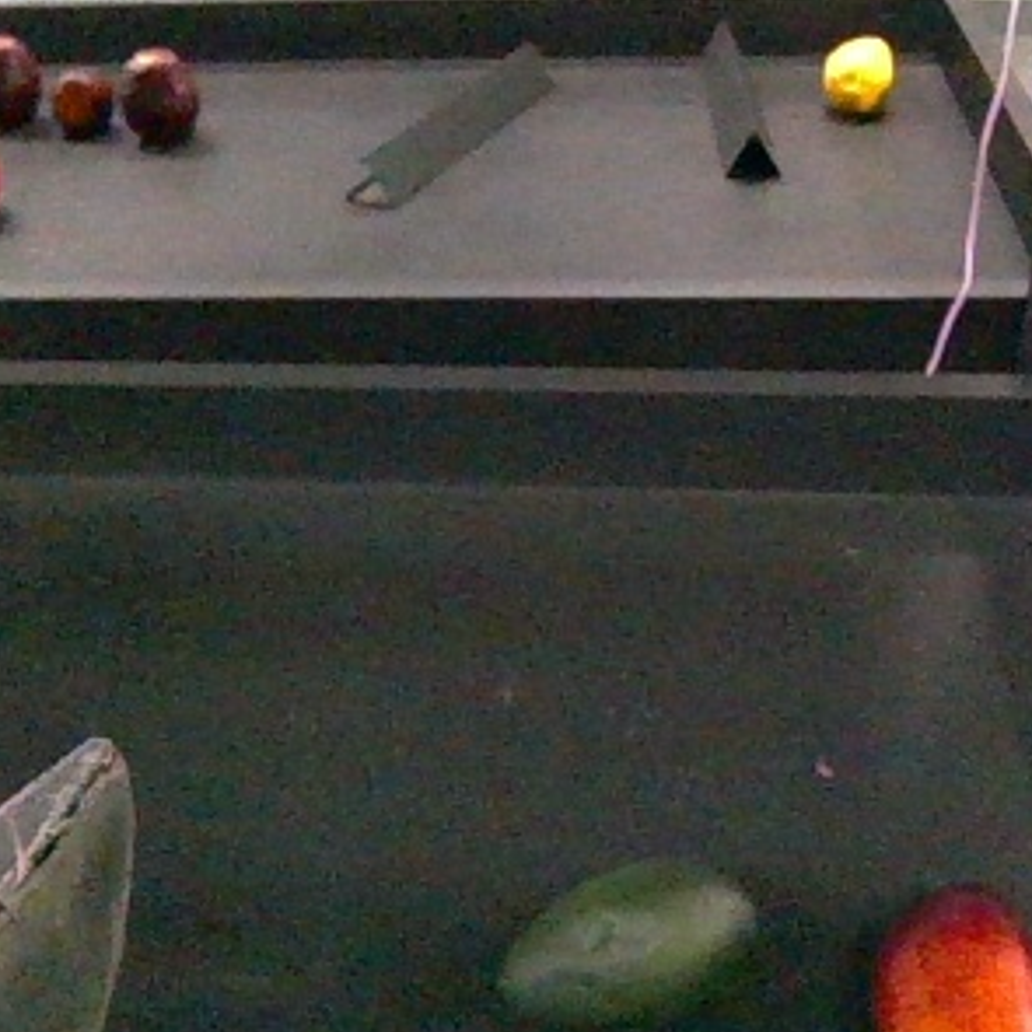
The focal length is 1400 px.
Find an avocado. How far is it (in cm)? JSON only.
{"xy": [631, 939], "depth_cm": 51.0}
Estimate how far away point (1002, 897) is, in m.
0.576
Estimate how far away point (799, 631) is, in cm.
72.5
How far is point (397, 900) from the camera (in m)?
0.579
